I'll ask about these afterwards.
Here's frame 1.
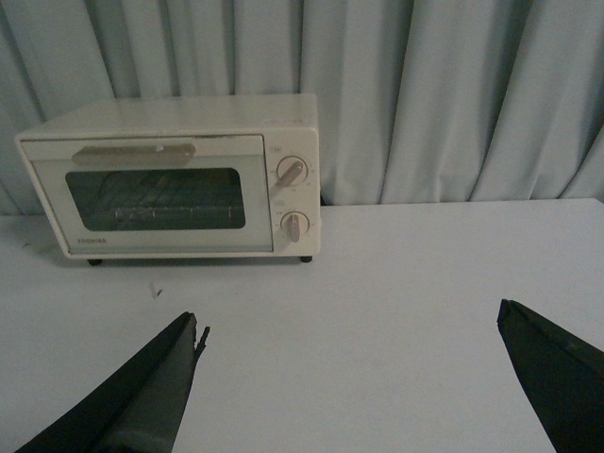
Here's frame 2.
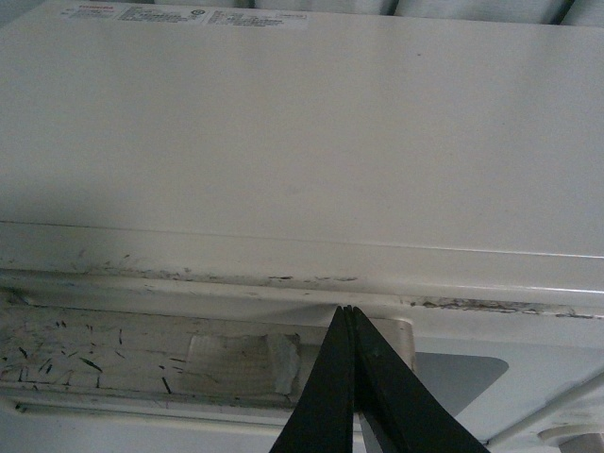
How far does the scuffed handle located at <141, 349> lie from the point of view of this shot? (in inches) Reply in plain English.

It's roughly 4.0 inches from the lens.

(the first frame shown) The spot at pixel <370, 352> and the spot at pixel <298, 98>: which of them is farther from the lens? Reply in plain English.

the spot at pixel <298, 98>

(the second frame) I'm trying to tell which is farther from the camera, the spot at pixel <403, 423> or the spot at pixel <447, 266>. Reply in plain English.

That's the spot at pixel <447, 266>.

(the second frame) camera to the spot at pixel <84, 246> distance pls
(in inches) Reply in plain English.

Approximately 3.9 inches.

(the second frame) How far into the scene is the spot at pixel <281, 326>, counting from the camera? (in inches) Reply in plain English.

The depth is 4.2 inches.

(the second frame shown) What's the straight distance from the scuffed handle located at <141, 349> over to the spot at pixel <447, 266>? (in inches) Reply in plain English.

That's roughly 3.4 inches.

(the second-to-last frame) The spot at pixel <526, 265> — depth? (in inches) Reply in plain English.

It's roughly 21.2 inches from the lens.

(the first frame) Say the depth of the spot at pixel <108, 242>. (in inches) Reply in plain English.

It's 19.7 inches away.

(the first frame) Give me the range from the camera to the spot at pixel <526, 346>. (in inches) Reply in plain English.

3.5 inches or so.

